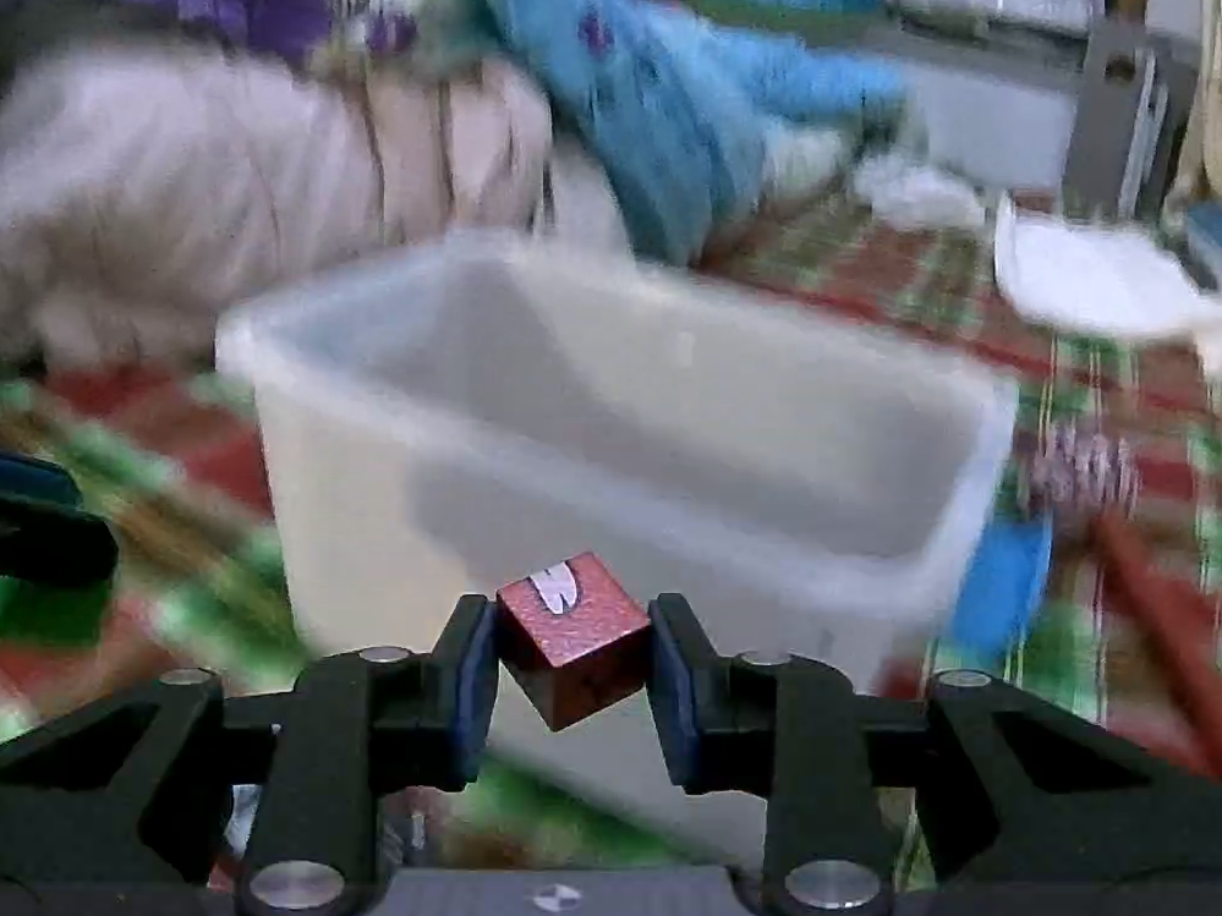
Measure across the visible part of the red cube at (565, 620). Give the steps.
True size ≈ 2.4 cm
Opposite edges: (540, 572), (610, 705)
Size in pixels = √((610 - 540)² + (705 - 572)²) = 150 px
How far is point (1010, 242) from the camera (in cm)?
101.1
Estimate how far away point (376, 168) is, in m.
0.64
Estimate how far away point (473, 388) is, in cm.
47.1
